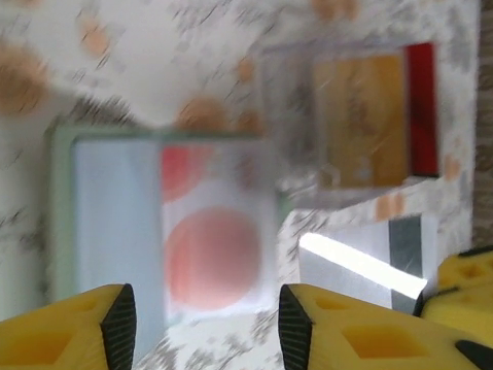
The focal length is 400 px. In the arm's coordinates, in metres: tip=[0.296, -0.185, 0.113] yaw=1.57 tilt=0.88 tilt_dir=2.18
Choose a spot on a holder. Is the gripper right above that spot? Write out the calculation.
Holder: at (115, 217)
Where the gripper would land: (38, 243)
Offset right in the picture ≈ 0.025 m
Offset up in the picture ≈ 0.009 m
Picture right, in the arm's axes = (cos(yaw), sin(yaw)) = (cos(1.57), sin(1.57)) = (0.001, 1.000)
Picture up, in the arm's axes = (-sin(yaw), cos(yaw)) = (-1.000, 0.001)
Move = offset right × picture right + offset up × picture up = 0.025 × (0.001, 1.000) + 0.009 × (-1.000, 0.001) = (-0.009, 0.025) m
Target = tip + move = (0.296, -0.185) + (-0.009, 0.025) = (0.287, -0.160) m
Distance to move = √((-0.009)² + 0.025²) = 0.027 m
Lined up (within 0.02 m)? 0.027 ≥ 0.02, so no
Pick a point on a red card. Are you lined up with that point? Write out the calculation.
Red card: at (422, 108)
Where the gripper would land: (38, 243)
Offset right in the picture ≈ 0.218 m
Offset up in the picture ≈ 0.063 m
Picture right, in the arm's axes = (cos(yaw), sin(yaw)) = (cos(1.57), sin(1.57)) = (0.001, 1.000)
Picture up, in the arm's axes = (-sin(yaw), cos(yaw)) = (-1.000, 0.001)
Move = offset right × picture right + offset up × picture up = 0.218 × (0.001, 1.000) + 0.063 × (-1.000, 0.001) = (-0.063, 0.218) m
Target = tip + move = (0.296, -0.185) + (-0.063, 0.218) = (0.233, 0.033) m
Distance to move = √((-0.063)² + 0.218²) = 0.227 m
Lined up (within 0.02 m)? 0.227 ≥ 0.02, so no
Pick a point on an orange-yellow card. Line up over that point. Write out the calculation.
Orange-yellow card: at (361, 119)
Where the gripper would land: (38, 243)
Offset right in the picture ≈ 0.195 m
Offset up in the picture ≈ 0.058 m
Picture right, in the arm's axes = (cos(yaw), sin(yaw)) = (cos(1.57), sin(1.57)) = (0.001, 1.000)
Picture up, in the arm's axes = (-sin(yaw), cos(yaw)) = (-1.000, 0.001)
Move = offset right × picture right + offset up × picture up = 0.195 × (0.001, 1.000) + 0.058 × (-1.000, 0.001) = (-0.058, 0.195) m
Target = tip + move = (0.296, -0.185) + (-0.058, 0.195) = (0.238, 0.010) m
Distance to move = √((-0.058)² + 0.195²) = 0.203 m
Already lined up (within 0.02 m)? 0.203 ≥ 0.02, so no
